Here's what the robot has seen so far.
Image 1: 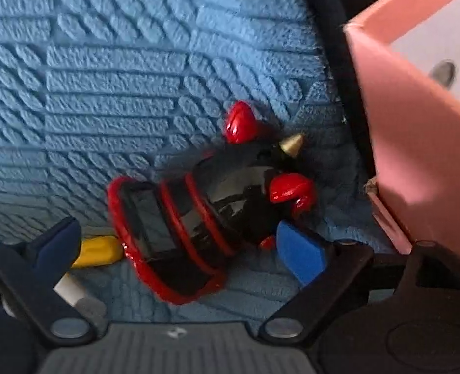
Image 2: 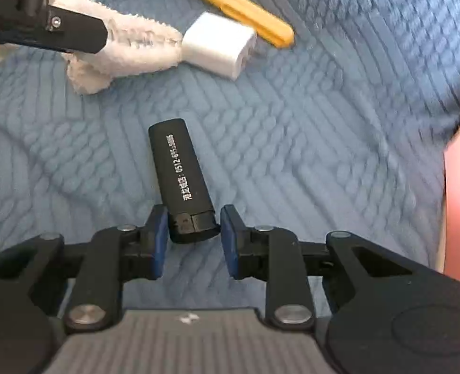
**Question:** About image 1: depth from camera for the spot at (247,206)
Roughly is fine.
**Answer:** 6 inches from the camera.

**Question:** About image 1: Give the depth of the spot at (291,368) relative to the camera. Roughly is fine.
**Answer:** Close to 2 inches.

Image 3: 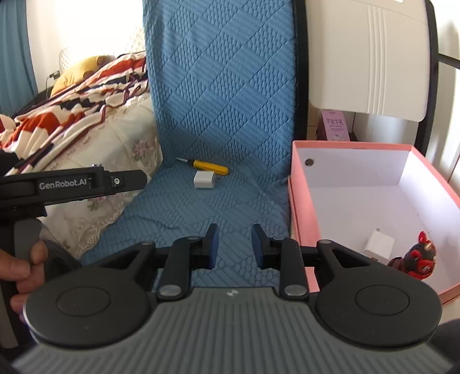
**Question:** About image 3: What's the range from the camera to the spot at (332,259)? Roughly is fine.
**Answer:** Maybe 3 inches.

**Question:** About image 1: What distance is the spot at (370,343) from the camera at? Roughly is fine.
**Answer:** 2 inches, roughly.

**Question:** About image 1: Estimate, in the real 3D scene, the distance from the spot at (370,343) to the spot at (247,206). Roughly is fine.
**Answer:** It's about 4 inches.

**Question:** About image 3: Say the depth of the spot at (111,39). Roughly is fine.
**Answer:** About 46 inches.

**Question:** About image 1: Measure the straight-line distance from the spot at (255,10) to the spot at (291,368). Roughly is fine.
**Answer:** It's about 4 inches.

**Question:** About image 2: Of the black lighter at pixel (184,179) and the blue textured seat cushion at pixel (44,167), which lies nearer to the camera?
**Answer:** The closer one is the black lighter.

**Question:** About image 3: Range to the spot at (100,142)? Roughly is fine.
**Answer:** Approximately 16 inches.

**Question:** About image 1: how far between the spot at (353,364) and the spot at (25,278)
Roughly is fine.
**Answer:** About 3 inches.

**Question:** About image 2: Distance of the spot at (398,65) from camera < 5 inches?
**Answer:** No.

